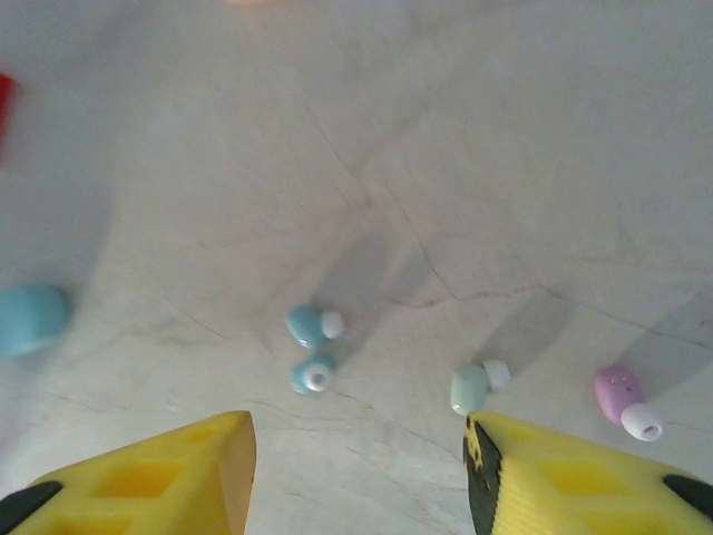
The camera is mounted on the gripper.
- What's the front-to-back distance from the pink earbud at [622, 399] to point [193, 354], relative to the camera? Report lengths in m.
- From the viewpoint, point [193, 354] is farther than the pink earbud at [622, 399] by approximately 0.09 metres.
- Give me the depth of point [448, 359]. Report lengths in m.
- The depth of point [448, 359] is 0.19 metres.
- Out of the mottled grey-beige worktop at [446, 167] and point [181, 269], which is closer in?
- Depth-wise, of the mottled grey-beige worktop at [446, 167] and point [181, 269], the nearer is the mottled grey-beige worktop at [446, 167].
- Where along the depth axis is the mint earbud at [472, 389], counting from the camera? Report lengths in m.
- The image puts the mint earbud at [472, 389] at a depth of 0.19 metres.
- Estimate how far from the lens point [197, 290] is. Report lengths in m.
- The scene depth at point [197, 290] is 0.24 metres.
- Looking at this photo, what's the depth of point [318, 263]? Report lengths in m.
- In this image, the depth of point [318, 263] is roughly 0.22 metres.
